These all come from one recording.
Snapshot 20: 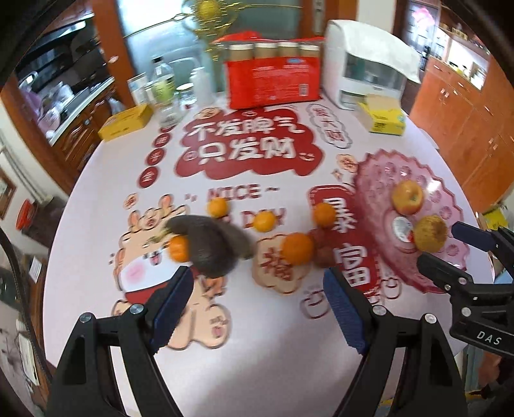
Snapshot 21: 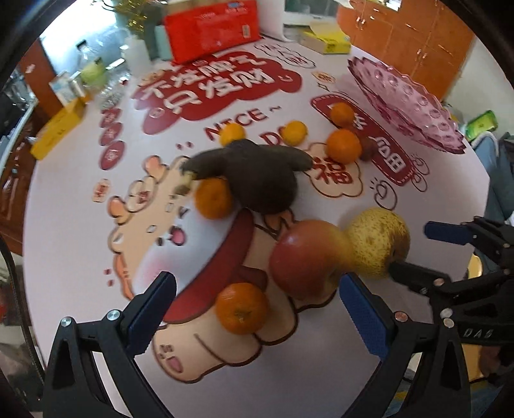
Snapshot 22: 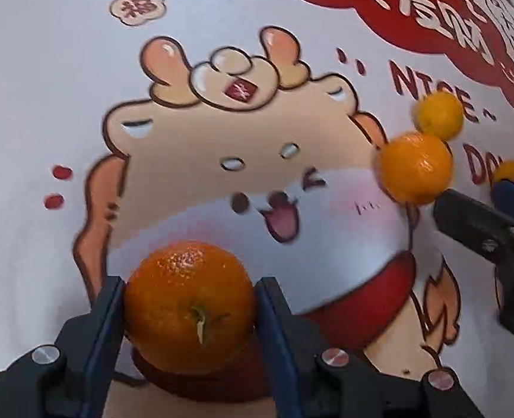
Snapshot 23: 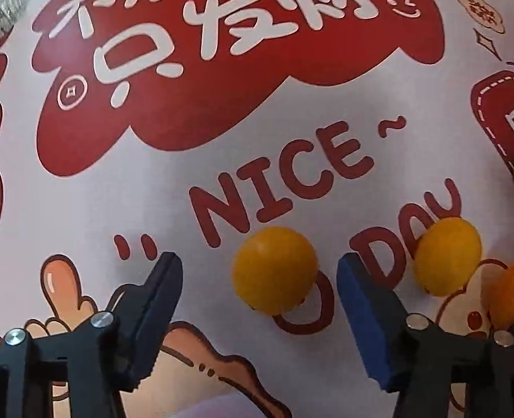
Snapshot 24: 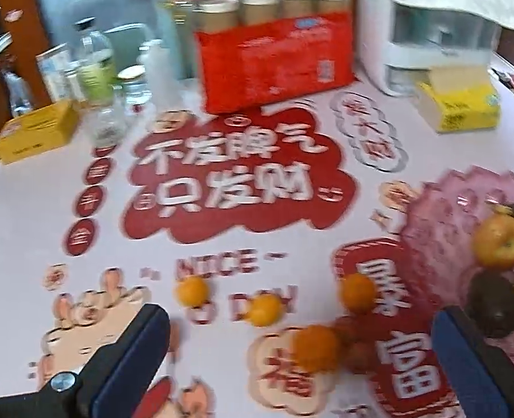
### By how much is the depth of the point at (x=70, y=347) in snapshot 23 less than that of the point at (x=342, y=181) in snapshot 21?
15.5 cm

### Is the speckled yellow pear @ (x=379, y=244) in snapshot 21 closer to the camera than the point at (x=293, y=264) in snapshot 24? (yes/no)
yes

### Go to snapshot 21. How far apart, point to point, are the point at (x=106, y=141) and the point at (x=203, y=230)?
26.5 cm

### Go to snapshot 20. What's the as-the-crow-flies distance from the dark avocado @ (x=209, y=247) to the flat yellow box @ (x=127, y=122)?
53.2 cm

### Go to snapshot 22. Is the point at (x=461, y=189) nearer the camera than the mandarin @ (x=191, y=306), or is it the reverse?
the mandarin @ (x=191, y=306)

